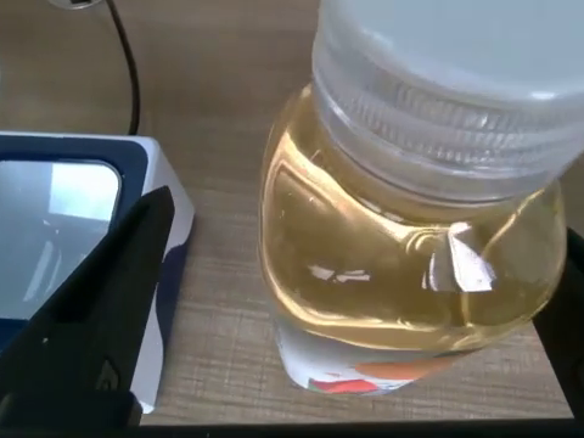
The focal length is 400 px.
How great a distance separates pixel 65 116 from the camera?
269mm

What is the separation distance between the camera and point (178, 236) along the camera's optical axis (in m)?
0.202

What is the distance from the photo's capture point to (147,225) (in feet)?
0.324

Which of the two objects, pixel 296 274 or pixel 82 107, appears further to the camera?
pixel 82 107

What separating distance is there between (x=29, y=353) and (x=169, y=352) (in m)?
0.139

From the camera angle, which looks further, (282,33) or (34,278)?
(282,33)

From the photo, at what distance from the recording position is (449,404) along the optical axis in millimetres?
188

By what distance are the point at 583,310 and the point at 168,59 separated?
0.988 feet

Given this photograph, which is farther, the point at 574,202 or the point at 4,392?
the point at 574,202

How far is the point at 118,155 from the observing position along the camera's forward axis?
176 mm

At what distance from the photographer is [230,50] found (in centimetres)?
30.6

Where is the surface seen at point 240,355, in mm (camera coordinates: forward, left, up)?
(198, 26, -67)

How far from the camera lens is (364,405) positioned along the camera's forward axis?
18.7 centimetres

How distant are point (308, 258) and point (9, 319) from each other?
133mm

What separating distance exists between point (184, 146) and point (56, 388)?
0.212 meters

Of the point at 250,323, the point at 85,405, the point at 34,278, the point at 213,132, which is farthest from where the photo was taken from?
the point at 213,132

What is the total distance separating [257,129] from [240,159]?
0.090 ft

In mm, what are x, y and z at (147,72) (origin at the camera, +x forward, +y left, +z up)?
(290, 105, 107)

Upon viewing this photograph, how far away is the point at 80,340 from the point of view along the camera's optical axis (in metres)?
0.070

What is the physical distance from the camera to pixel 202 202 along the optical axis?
23.9 cm

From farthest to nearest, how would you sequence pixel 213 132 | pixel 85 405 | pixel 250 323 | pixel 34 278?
pixel 213 132
pixel 250 323
pixel 34 278
pixel 85 405

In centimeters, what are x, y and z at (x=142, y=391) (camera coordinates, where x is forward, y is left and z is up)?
(16.9, 6.3, -7.3)

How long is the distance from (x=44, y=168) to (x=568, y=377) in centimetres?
19.9
